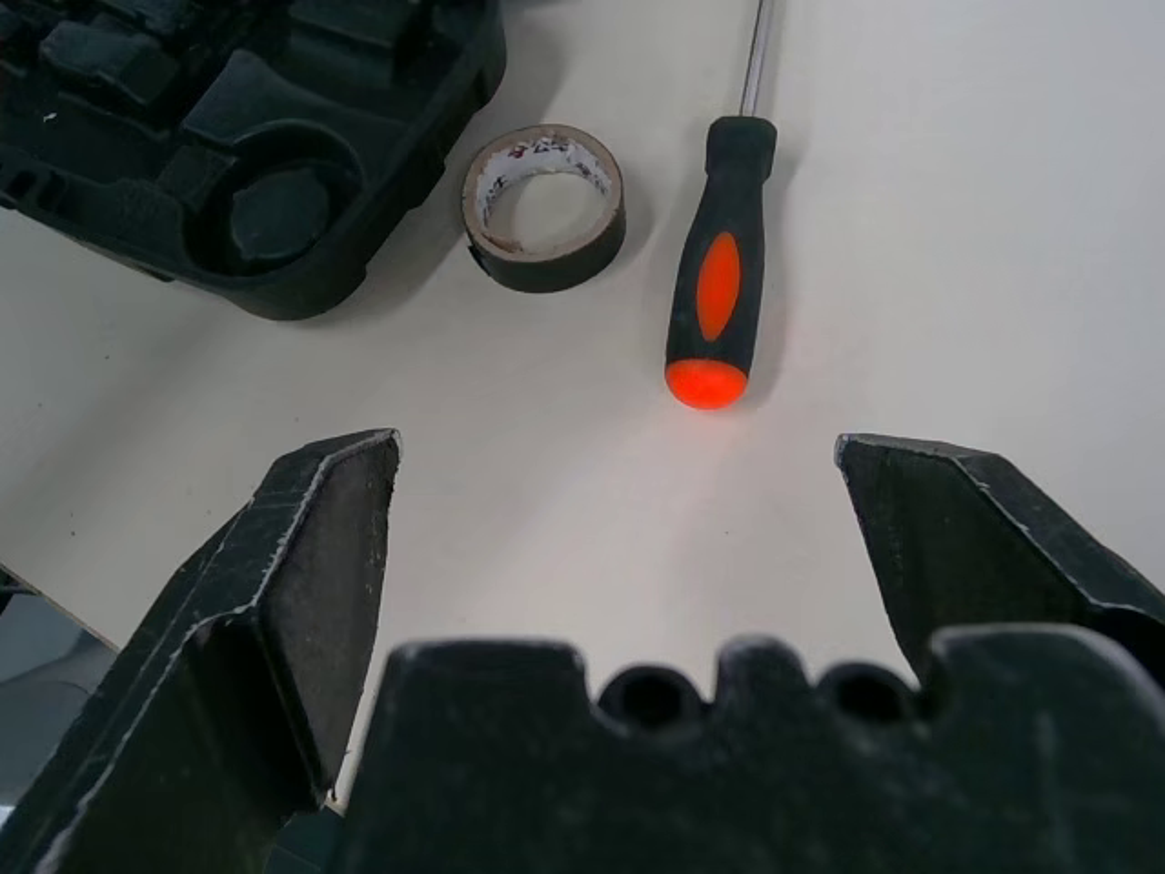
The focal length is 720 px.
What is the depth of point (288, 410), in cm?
22.1
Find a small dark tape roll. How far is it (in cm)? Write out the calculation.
Location: (539, 150)
Endpoints: (463, 209), (623, 209)
Size in the image = 623 − 463 = 160 px
Real size ≈ 5.0 cm
Distance = focal length × real size / size in the image = 720 × 5.0 / 160 = 22.5 cm
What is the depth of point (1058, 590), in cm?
6.2
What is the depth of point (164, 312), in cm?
23.7
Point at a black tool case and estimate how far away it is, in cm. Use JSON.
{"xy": [241, 146], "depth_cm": 23.0}
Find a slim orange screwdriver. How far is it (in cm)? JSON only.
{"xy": [721, 263], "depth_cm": 20.0}
